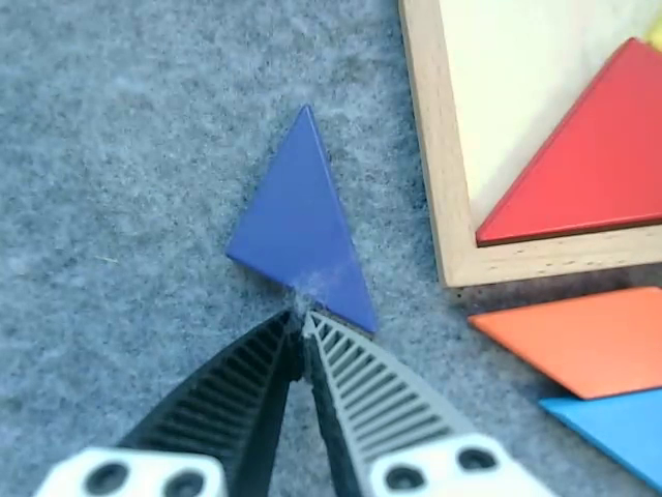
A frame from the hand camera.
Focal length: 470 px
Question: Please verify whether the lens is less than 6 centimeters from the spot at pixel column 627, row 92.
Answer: No.

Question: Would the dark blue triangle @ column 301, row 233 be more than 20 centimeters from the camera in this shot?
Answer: No.

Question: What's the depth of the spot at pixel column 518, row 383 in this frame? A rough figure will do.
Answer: 12 centimeters.

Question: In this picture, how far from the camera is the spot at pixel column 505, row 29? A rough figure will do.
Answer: 13 centimeters.

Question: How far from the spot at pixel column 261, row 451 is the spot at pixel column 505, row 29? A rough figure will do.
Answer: 12 centimeters.

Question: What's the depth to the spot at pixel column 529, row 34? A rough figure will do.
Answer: 13 centimeters.

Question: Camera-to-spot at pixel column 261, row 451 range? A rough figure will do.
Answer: 9 centimeters.

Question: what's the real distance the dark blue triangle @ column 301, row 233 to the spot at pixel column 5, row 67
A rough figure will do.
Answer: 10 centimeters.

